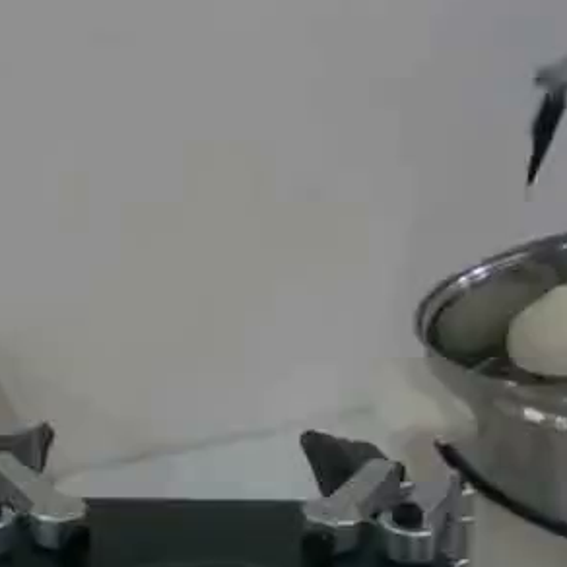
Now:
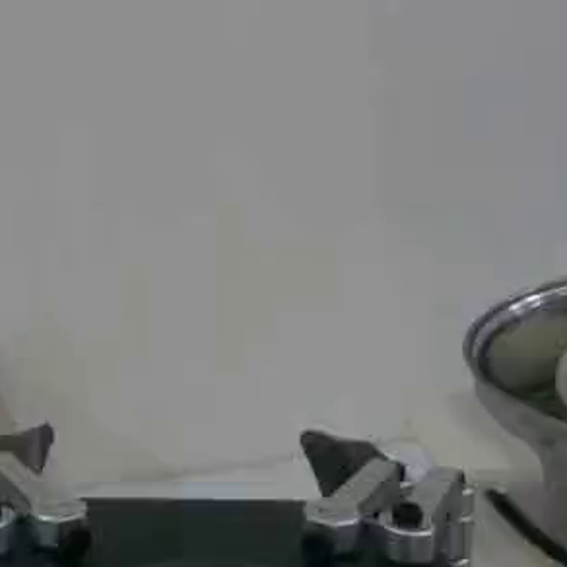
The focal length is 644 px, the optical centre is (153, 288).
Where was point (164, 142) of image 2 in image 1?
[142, 136]
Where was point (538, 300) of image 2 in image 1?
[484, 272]
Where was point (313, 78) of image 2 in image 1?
[281, 68]
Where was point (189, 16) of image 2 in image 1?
[160, 14]
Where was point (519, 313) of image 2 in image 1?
[466, 286]
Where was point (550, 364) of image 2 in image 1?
[499, 329]
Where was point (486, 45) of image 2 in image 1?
[443, 28]
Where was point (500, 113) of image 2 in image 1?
[460, 93]
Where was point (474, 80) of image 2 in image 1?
[434, 62]
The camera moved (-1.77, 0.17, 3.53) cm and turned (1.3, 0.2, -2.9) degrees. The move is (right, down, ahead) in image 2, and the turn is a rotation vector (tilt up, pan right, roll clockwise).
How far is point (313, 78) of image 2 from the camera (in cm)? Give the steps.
Match in image 1: (281, 68)
Lens distortion: small
Without the rotation = (281, 68) rotated by (-1.3, -0.2, 2.9) degrees = (288, 91)
Parallax in x = 288 - 313 = -25 px
Pixels from centre = 288 - 153 = 135 px
Depth = (focal length × move right - pixels from centre × move ahead) / parallax = (644 × (-1.77) - 135 × 3.53) / (-25) = (-1139.88 - 476.55) / (-25) = -1616.43 / (-25) = 64.7 cm
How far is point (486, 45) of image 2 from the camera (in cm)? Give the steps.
Match in image 1: (443, 28)
Lens distortion: small
Without the rotation = (443, 28) rotated by (-1.3, -0.2, 2.9) degrees = (450, 60)
Parallax in x = 450 - 486 = -36 px
Pixels from centre = 450 - 153 = 297 px
Depth = (focal length × move right - pixels from centre × move ahead) / parallax = (644 × (-1.77) - 297 × 3.53) / (-36) = (-1139.88 - 1048.41) / (-36) = -2188.29 / (-36) = 60.8 cm
